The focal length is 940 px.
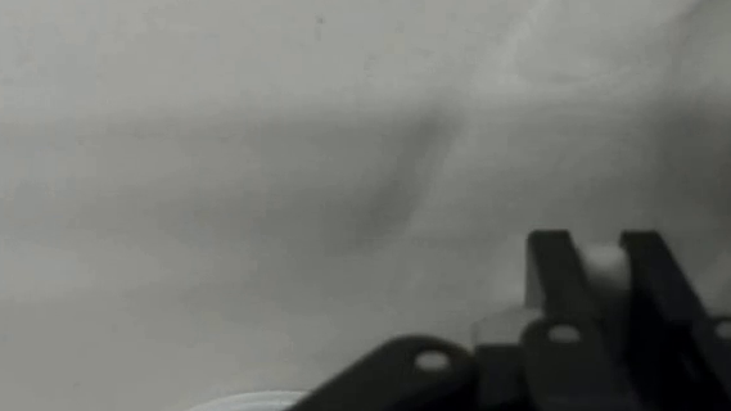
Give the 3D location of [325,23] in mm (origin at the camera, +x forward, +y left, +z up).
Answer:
(178, 7, 35)

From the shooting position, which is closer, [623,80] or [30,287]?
[623,80]

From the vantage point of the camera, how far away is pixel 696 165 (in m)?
0.186

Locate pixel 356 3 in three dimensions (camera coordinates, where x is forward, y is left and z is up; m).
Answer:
(0.175, 0.002, 0.038)

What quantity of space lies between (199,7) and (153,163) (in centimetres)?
3.8

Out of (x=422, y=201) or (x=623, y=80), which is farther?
(x=422, y=201)

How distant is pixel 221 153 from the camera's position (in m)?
0.196

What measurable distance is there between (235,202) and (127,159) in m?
0.024

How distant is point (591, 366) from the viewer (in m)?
0.119

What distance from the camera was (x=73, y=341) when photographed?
22.9cm

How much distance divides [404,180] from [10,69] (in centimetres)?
8.1

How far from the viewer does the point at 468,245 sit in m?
0.203

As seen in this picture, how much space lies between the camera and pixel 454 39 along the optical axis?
17.7 centimetres

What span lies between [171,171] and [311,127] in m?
0.032

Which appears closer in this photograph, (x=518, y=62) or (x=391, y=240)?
(x=518, y=62)

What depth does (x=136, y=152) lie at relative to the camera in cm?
19.8

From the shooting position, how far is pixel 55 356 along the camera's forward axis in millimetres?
232

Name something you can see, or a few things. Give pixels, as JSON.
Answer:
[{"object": "tea cup", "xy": [608, 269]}]
